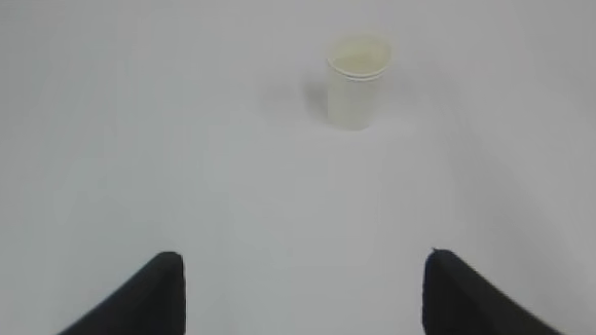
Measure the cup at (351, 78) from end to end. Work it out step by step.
Real size ≈ 9.9 cm
Edges: (338, 125), (365, 35)
Size in pixels = √((365 - 338)² + (125 - 35)²) = 94 px
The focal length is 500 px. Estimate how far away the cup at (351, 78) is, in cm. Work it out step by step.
Distance = focal length × real size / size in pixels = 500 × 9.9 / 94 = 52.7 cm
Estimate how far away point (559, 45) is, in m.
0.666
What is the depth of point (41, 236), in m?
0.450
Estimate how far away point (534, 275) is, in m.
0.440
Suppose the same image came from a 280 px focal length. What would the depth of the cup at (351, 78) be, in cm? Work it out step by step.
Distance = focal length × real size / size in pixels = 280 × 9.9 / 94 = 29.5 cm
